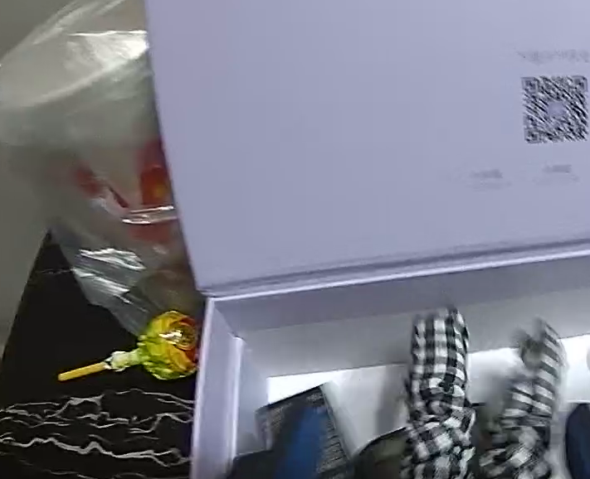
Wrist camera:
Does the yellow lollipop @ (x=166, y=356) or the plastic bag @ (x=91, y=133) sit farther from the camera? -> The yellow lollipop
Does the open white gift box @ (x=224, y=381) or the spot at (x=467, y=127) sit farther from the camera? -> The open white gift box @ (x=224, y=381)
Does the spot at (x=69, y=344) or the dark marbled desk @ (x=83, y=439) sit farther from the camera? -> The spot at (x=69, y=344)
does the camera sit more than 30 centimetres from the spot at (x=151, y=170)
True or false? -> False
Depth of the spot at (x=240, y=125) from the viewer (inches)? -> ~5.5 inches
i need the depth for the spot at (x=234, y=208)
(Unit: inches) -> ~5.9 inches
